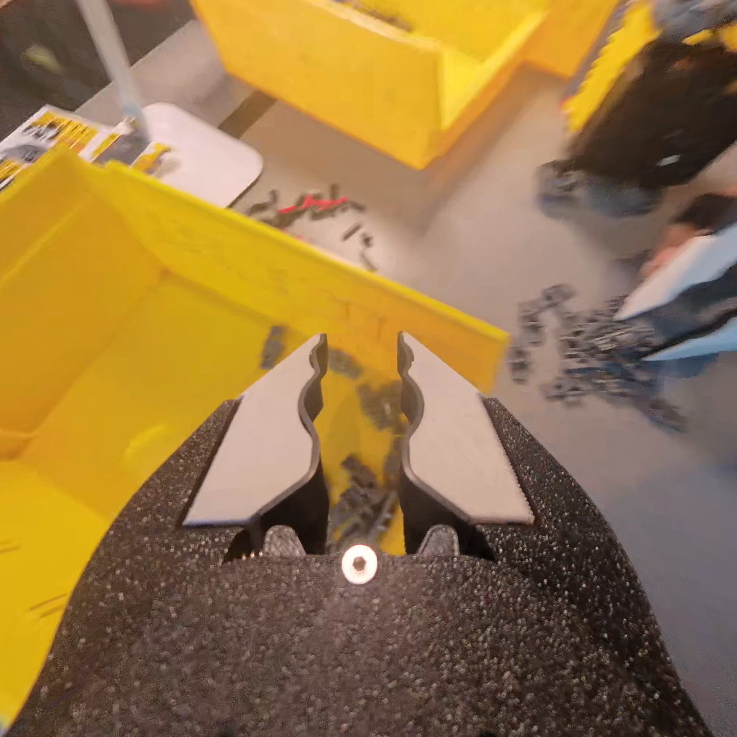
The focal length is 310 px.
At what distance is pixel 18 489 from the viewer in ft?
0.654

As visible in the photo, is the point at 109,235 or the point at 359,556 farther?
the point at 109,235

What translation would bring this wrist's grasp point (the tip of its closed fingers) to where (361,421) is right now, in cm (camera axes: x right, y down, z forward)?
(-0.5, 5.4, 8.1)

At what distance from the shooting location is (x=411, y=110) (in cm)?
26.2

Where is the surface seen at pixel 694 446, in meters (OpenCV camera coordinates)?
(0.241, 0.058, 0.229)

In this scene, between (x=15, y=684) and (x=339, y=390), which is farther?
(x=339, y=390)

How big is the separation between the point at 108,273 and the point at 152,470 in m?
0.151

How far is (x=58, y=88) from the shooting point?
389mm

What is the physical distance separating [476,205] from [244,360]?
0.853 feet

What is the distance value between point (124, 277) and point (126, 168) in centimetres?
9.5

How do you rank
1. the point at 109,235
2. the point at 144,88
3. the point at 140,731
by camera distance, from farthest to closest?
the point at 144,88, the point at 109,235, the point at 140,731

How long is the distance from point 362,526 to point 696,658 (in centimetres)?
22.0

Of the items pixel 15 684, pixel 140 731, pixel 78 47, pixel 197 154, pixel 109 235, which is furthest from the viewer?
pixel 78 47

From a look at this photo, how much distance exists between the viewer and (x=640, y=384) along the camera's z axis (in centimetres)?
24.3

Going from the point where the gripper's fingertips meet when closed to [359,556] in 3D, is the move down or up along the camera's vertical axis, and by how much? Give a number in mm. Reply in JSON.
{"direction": "down", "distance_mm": 47}

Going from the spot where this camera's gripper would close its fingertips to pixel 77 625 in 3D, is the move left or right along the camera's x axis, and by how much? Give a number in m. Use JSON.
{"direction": "left", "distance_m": 0.045}

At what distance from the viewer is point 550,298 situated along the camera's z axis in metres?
0.267

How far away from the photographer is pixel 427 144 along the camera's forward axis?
28.0cm

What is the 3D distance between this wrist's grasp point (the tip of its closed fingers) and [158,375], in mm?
190

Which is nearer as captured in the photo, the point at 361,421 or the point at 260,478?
the point at 260,478

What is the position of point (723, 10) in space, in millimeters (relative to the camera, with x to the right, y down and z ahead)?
(223, -225, 194)

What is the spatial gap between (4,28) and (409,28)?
2.096m

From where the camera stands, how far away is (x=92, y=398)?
0.238 metres

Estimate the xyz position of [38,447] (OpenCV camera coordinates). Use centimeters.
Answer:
(-24.2, 5.8, 22.8)

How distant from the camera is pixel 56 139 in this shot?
324 mm

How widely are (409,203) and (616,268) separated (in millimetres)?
197

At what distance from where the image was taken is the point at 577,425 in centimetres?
23.5
